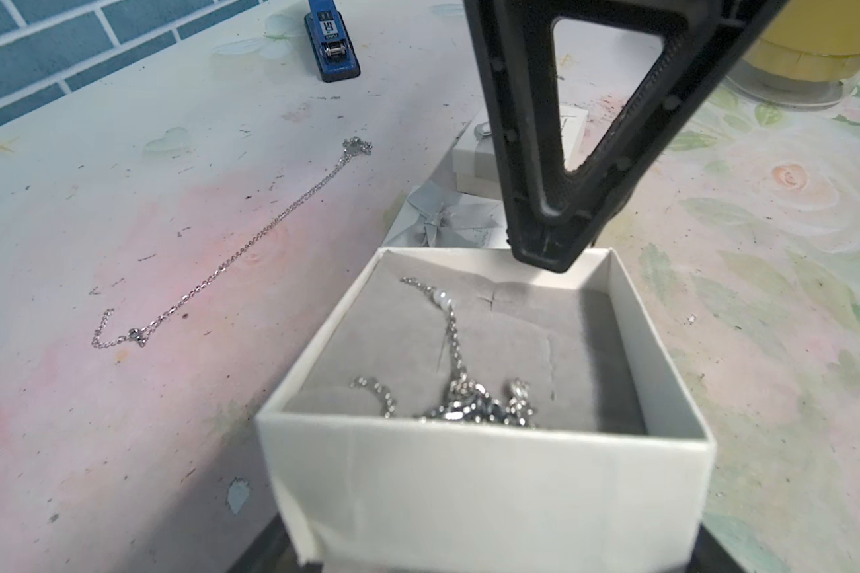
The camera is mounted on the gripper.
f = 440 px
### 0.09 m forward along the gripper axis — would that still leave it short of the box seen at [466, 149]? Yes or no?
Yes.

